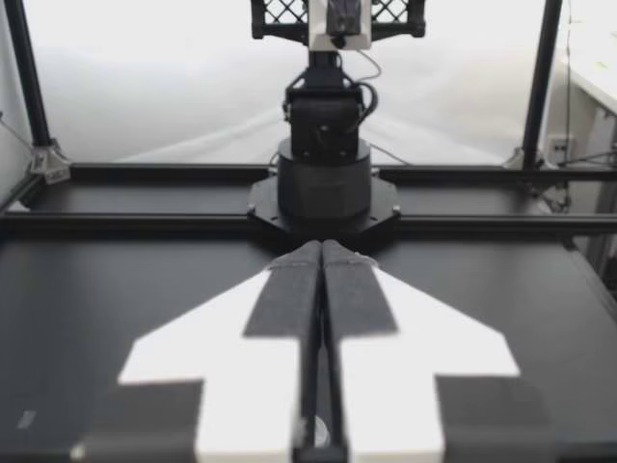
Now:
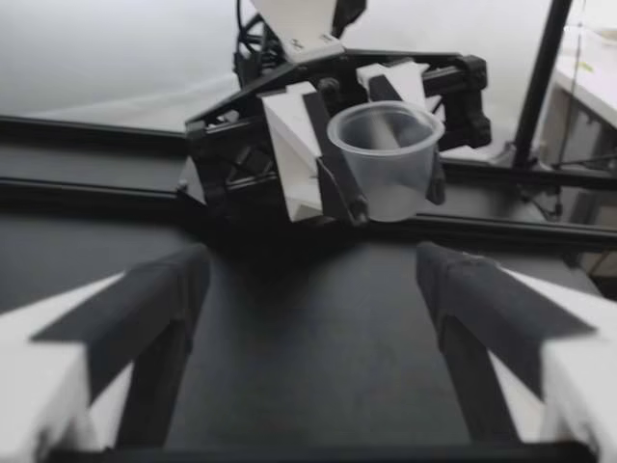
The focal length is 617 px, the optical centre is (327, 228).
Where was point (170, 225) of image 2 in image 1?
[244, 240]
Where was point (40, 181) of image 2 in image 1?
[143, 214]
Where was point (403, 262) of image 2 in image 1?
[428, 255]
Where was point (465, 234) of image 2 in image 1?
[479, 229]
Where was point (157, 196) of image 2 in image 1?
[232, 218]
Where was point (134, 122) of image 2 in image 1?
[204, 158]
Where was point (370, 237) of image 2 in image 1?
[402, 238]
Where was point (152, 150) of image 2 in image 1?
[223, 181]
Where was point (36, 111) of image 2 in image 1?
[124, 155]
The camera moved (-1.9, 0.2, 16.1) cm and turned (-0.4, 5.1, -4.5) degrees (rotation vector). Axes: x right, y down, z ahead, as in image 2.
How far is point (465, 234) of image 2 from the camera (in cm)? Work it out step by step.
In image 1: (479, 229)
Lens distortion: small
With the camera's turn undone = (479, 229) rotated by (0.4, -5.1, 4.5) degrees = (422, 234)
Parallax in x = 422 - 465 = -43 px
Pixels from centre = 422 - 327 = 95 px
Depth = (focal length × move right - pixels from centre × move ahead) / parallax = (617 × (-1.9) - 95 × 16.1) / (-43) = (-1172.3 - 1529.5) / (-43) = -2701.8 / (-43) = 62.8 cm
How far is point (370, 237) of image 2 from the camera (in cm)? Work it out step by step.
In image 1: (402, 238)
Lens distortion: small
With the camera's turn undone = (402, 238) rotated by (0.4, -5.1, 4.5) degrees = (346, 237)
Parallax in x = 346 - 370 = -24 px
Pixels from centre = 346 - 327 = 19 px
Depth = (focal length × move right - pixels from centre × move ahead) / parallax = (617 × (-1.9) - 19 × 16.1) / (-24) = (-1172.3 - 305.9) / (-24) = -1478.2 / (-24) = 61.6 cm
